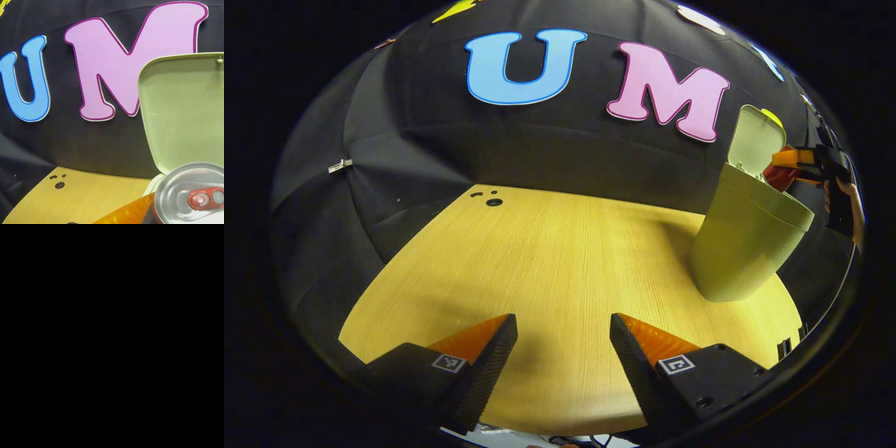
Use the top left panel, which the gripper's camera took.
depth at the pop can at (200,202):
8 cm.
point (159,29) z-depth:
32 cm.
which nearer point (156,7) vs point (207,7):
Point (207,7).
